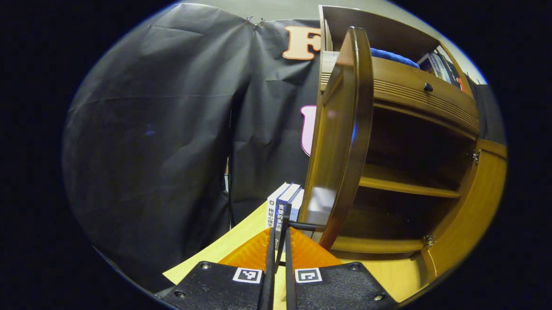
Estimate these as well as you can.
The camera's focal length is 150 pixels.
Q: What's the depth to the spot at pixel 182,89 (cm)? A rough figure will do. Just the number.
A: 42
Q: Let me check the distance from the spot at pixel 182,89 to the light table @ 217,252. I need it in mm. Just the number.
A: 695
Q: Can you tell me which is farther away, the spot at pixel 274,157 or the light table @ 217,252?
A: spot at pixel 274,157
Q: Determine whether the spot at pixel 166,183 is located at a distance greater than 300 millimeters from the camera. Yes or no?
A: yes
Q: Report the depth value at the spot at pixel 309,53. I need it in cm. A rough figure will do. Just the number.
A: 61
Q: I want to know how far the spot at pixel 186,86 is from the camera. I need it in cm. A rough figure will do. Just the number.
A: 43
